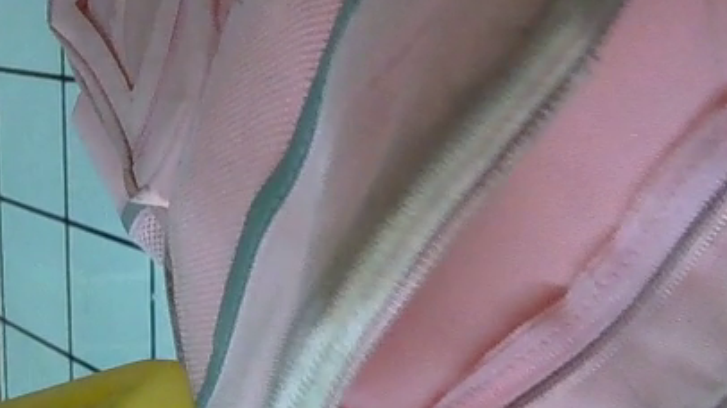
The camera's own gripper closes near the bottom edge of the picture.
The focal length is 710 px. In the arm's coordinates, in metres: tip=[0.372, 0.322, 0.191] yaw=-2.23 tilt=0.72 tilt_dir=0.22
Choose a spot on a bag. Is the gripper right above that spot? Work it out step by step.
Bag: pixel (525, 43)
Where the gripper would land: (646, 283)
Error right in the image ≈ 0.005 m (measured in the arm's xy plane; from this camera angle, the point appears left of the landing spot)
Error up in the image ≈ 0.046 m
Image right, in the arm's axes = (cos(yaw), sin(yaw)) = (cos(-2.23), sin(-2.23)) = (-0.612, -0.790)
Image up, in the arm's axes = (-sin(yaw), cos(yaw)) = (0.790, -0.612)
Move = error right · image right + error up · image up = 0.005 · (-0.612, -0.790) + 0.046 · (0.790, -0.612) = (0.033, -0.032) m
New position = tip + move = (0.372, 0.322) + (0.033, -0.032) = (0.405, 0.290) m
Distance to move = √(0.033² + (-0.032)²) = 0.046 m
Lined up (within 0.02 m)? 0.046 ≥ 0.02, so no
